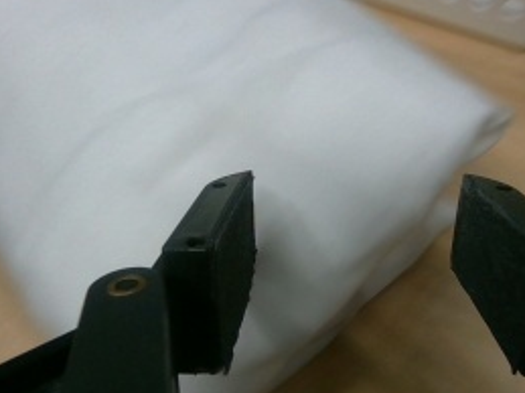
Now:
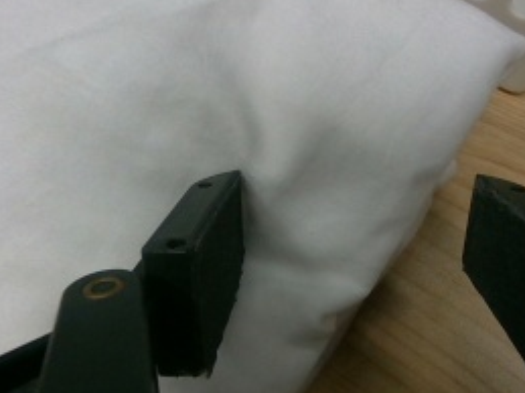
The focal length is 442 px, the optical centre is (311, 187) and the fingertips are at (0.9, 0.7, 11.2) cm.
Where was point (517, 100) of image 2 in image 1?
[524, 57]
